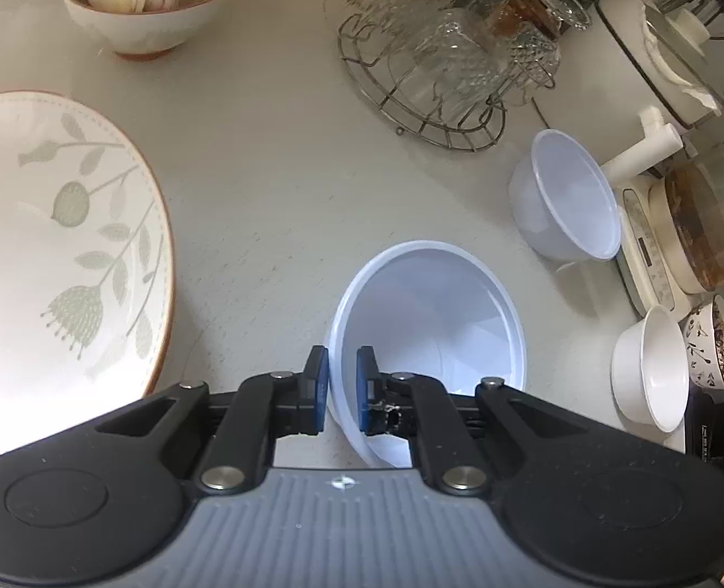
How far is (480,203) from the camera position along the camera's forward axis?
0.30 m

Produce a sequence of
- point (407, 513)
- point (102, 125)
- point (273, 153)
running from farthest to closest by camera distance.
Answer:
point (273, 153)
point (102, 125)
point (407, 513)

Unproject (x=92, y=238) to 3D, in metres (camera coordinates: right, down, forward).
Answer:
(-0.122, -0.023, 0.155)

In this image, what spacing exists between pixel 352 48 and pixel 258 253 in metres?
0.20

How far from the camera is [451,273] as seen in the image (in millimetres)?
202

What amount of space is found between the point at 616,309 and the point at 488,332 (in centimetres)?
23.3

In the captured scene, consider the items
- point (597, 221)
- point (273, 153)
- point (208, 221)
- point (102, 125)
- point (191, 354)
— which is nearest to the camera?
point (102, 125)

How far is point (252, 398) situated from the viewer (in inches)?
3.58

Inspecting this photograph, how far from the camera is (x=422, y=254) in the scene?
0.623 ft

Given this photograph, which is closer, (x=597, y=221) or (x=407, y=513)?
(x=407, y=513)

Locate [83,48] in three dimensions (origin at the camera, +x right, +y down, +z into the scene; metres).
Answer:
(-0.193, -0.167, 0.196)

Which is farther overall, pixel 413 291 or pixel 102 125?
pixel 413 291

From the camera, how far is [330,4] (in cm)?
30.3

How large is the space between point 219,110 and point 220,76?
31mm

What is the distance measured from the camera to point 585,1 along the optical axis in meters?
0.33

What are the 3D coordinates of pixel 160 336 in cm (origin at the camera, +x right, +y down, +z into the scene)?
(-7.3, 1.7, 13.7)

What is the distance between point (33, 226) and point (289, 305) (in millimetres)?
144

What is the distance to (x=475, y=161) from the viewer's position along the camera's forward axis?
1.032ft

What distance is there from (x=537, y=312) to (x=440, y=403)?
0.778 ft

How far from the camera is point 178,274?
196 mm

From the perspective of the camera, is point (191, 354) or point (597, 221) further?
point (597, 221)

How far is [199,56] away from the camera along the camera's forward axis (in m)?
0.23

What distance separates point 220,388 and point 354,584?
0.539 ft
